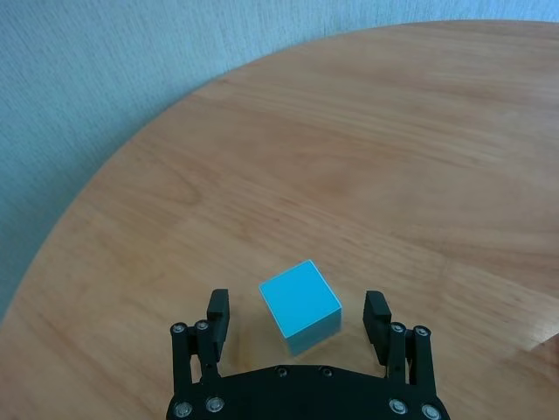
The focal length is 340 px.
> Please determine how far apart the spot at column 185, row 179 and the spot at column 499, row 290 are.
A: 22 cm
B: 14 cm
A: 22 cm
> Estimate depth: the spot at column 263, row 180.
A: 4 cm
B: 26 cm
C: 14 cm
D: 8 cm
B: 26 cm
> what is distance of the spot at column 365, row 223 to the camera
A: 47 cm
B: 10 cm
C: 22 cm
C: 22 cm
